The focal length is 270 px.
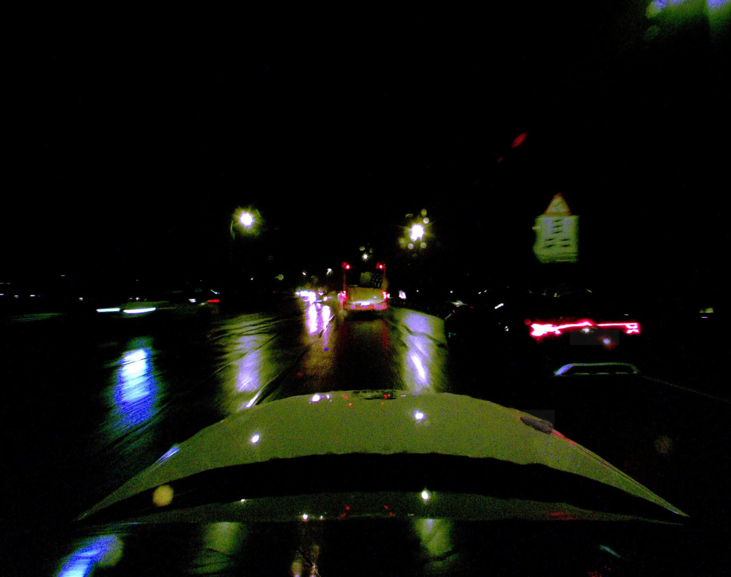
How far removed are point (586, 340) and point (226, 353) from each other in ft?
23.4

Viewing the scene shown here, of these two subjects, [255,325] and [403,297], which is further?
[403,297]

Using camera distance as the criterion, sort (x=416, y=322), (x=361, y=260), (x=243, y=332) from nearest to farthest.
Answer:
(x=243, y=332) < (x=416, y=322) < (x=361, y=260)

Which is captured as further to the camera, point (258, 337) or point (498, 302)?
point (258, 337)

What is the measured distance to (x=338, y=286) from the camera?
15046mm

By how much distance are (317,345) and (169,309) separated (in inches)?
336

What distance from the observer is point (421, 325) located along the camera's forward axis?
37.3ft

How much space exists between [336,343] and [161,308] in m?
8.89

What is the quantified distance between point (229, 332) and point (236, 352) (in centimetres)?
351

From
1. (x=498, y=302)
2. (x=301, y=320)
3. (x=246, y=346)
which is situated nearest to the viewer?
(x=498, y=302)

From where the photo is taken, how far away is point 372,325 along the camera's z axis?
1506 centimetres

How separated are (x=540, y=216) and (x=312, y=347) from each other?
856 centimetres

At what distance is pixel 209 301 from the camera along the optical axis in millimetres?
14417

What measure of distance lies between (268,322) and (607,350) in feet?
39.7

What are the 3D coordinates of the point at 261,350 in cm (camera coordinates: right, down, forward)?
(-277, 159, 694)

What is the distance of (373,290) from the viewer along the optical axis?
15.1 meters

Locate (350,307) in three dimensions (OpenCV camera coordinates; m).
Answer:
(-1.13, 1.11, 15.05)

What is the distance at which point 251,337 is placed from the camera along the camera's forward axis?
8.87m

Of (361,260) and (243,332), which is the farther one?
(361,260)

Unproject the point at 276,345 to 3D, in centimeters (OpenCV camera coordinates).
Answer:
(-258, 158, 749)

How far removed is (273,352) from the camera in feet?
22.2

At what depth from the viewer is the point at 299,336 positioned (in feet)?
29.7

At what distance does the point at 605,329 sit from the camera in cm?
340
